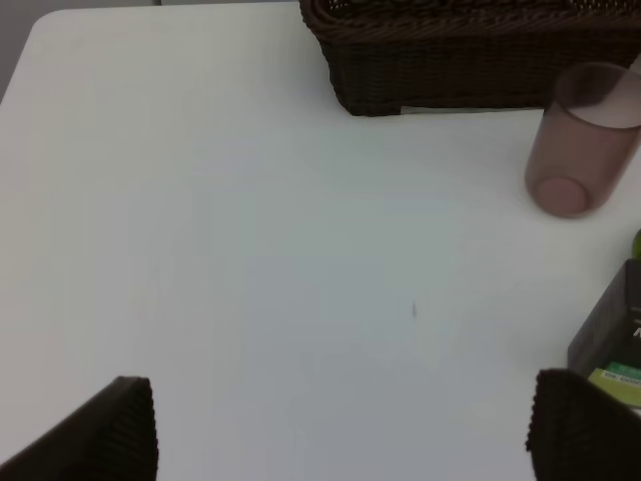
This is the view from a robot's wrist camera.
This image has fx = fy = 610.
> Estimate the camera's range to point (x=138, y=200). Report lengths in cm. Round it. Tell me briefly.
Roughly 52 centimetres from the viewpoint.
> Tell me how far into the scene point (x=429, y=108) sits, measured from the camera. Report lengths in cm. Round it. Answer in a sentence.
That's 57 centimetres.
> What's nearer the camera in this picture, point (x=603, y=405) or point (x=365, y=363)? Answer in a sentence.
That would be point (x=603, y=405).
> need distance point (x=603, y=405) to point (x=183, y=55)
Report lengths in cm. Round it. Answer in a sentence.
I'd say 62 centimetres.
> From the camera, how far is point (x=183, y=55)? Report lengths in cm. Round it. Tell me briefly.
Roughly 65 centimetres from the viewpoint.
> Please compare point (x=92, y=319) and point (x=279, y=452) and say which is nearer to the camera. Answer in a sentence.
Point (x=279, y=452) is in front.
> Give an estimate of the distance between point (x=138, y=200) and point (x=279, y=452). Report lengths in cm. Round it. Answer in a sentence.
My estimate is 25 centimetres.
